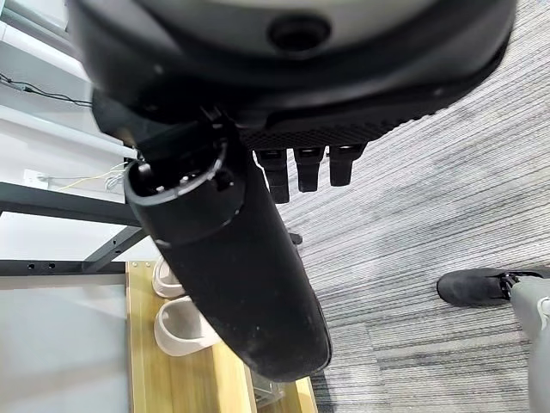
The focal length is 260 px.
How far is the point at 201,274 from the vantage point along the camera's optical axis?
0.240 ft

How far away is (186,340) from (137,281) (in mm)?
213

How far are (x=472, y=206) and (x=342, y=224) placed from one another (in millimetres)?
279

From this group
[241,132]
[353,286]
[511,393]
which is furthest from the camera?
[353,286]

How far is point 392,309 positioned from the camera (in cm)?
58.5

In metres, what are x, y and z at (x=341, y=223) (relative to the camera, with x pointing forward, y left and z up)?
(0.694, -0.184, -0.024)

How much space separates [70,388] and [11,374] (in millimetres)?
96

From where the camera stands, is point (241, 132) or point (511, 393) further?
point (511, 393)

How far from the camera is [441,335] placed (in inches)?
20.67

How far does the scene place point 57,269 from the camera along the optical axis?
530 millimetres

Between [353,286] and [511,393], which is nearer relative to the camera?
[511,393]

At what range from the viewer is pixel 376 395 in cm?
57.4

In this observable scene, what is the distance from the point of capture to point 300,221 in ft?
2.538

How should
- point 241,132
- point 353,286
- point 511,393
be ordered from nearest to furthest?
1. point 241,132
2. point 511,393
3. point 353,286

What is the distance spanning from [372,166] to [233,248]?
670 mm

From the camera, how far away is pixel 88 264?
0.548m

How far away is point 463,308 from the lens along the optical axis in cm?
50.9

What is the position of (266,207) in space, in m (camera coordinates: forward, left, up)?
(0.078, 0.002, 0.002)

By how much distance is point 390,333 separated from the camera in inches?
22.79

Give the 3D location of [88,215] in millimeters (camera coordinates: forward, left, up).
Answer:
(375, 266, -2)

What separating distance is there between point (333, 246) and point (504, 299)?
351 mm

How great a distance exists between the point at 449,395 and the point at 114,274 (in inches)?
29.61
